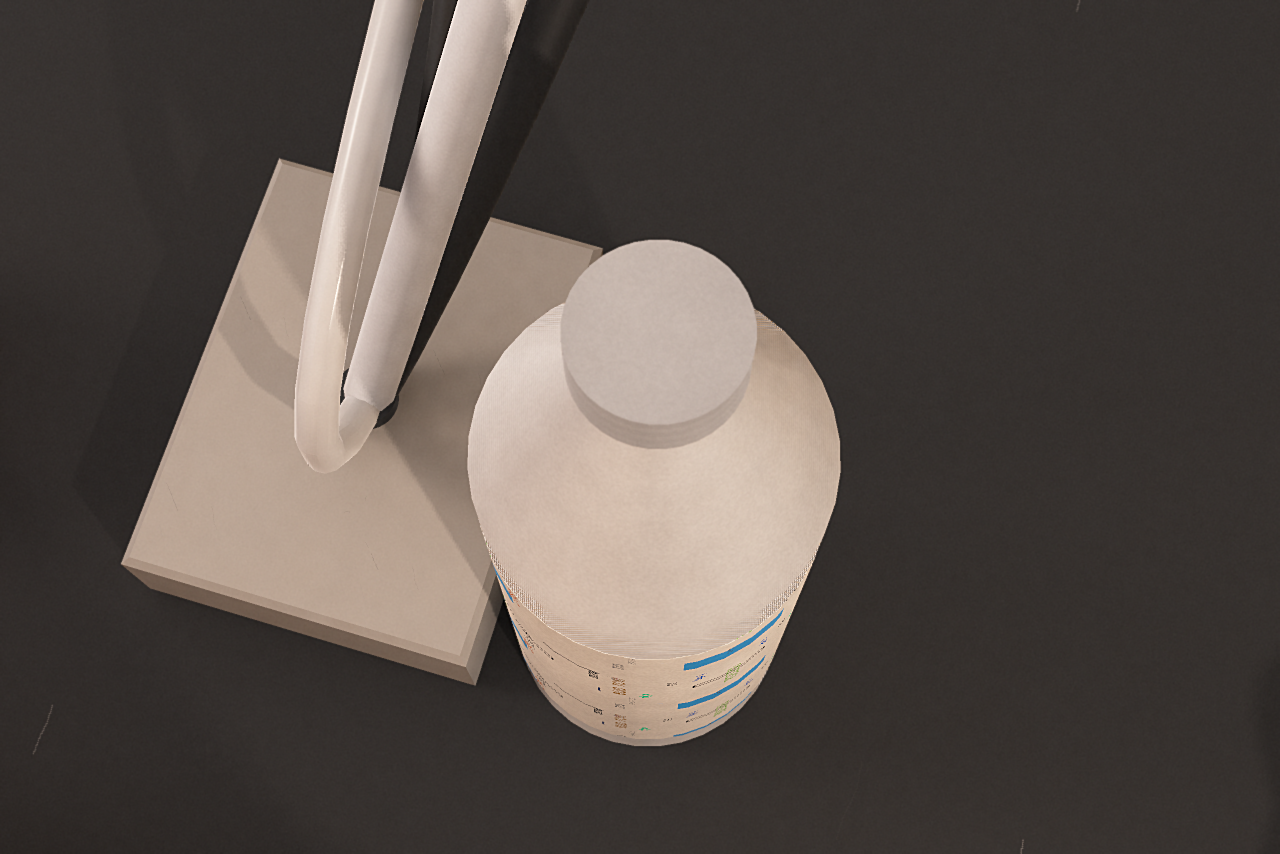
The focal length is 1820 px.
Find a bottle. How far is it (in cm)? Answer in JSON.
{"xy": [652, 492], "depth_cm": 30.2}
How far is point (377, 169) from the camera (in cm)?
39.3
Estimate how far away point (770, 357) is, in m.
0.322
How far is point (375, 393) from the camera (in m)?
0.457
